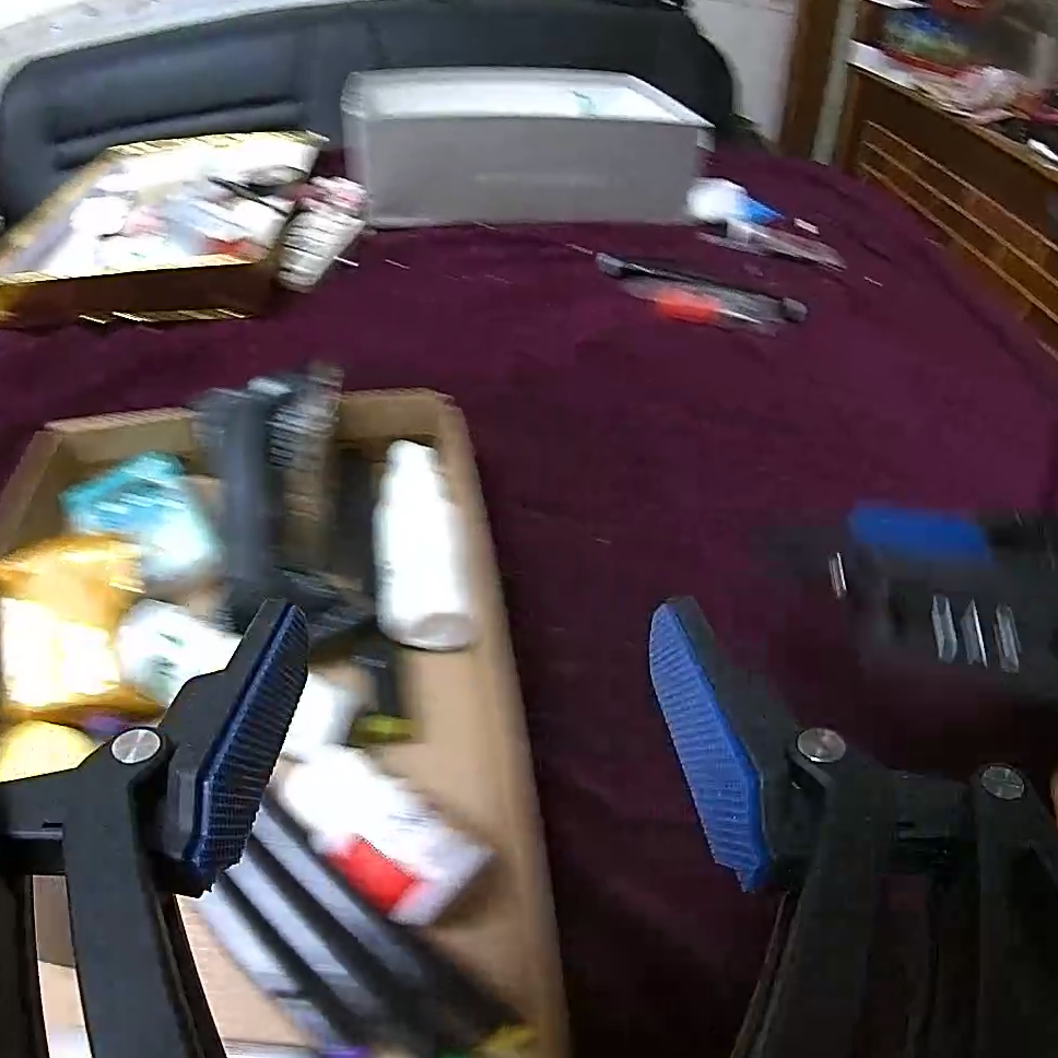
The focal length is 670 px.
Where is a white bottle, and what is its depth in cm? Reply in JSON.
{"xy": [424, 594], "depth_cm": 23.5}
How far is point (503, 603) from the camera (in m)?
0.265
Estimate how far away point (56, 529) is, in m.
0.271
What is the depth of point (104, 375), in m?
0.368
